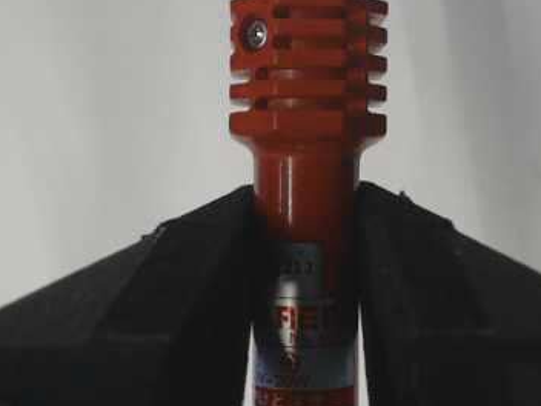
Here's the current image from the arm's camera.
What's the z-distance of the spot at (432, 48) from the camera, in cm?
about 20.9 centimetres
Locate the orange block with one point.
not found
